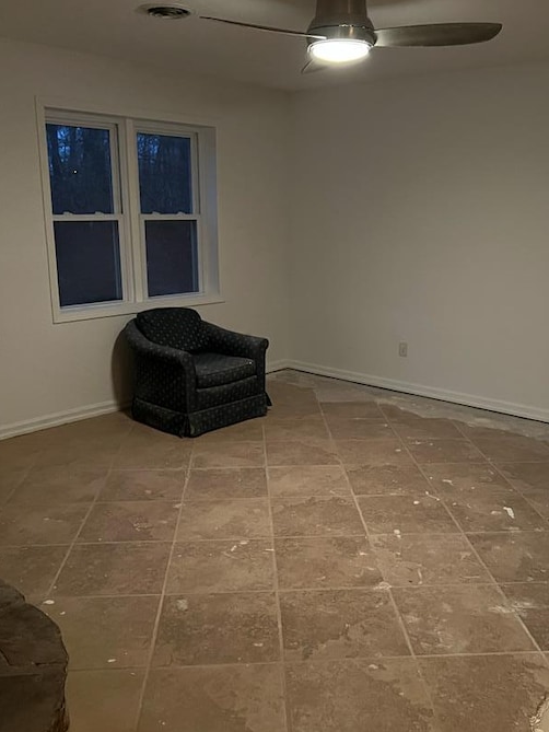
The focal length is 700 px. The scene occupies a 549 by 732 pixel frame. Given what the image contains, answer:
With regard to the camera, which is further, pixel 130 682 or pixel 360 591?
pixel 360 591

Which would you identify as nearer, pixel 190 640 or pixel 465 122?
pixel 190 640

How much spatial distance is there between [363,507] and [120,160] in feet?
9.97

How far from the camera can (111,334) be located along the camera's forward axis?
16.5ft

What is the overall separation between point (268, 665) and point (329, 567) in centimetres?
68

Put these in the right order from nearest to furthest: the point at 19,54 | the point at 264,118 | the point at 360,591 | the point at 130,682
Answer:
the point at 130,682 < the point at 360,591 < the point at 19,54 < the point at 264,118

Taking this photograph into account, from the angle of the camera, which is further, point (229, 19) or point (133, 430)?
point (133, 430)

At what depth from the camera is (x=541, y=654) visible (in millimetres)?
2355

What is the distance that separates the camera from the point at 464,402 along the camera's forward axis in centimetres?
524

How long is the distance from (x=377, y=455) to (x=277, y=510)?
960mm

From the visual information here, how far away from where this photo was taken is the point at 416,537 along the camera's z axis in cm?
318

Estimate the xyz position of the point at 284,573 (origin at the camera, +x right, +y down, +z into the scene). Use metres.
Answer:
(0.04, 0.86, 2.90)

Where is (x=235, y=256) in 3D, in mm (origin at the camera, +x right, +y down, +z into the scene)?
(-319, -903, 5814)

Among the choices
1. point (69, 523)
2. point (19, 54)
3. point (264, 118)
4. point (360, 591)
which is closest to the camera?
point (360, 591)

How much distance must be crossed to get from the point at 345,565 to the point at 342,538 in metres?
0.23

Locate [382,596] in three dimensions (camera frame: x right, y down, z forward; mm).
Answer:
(423, 905, 2719)

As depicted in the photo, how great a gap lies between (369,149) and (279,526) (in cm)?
337

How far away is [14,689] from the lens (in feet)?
5.98

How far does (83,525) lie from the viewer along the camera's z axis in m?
3.34

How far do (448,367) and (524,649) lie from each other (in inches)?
123

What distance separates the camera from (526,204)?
4690 mm

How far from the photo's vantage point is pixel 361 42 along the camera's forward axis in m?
3.00

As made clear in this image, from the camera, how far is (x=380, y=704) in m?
2.15
